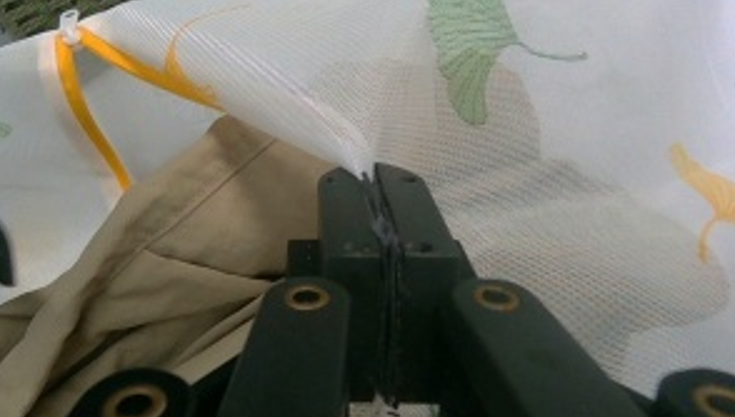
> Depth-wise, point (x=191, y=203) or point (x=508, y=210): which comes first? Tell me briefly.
Closer: point (x=191, y=203)
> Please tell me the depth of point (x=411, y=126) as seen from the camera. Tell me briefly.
Somewhere near 7.0 inches.
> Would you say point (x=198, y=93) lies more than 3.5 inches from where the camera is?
yes
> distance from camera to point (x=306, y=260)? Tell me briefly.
Around 3.7 inches.
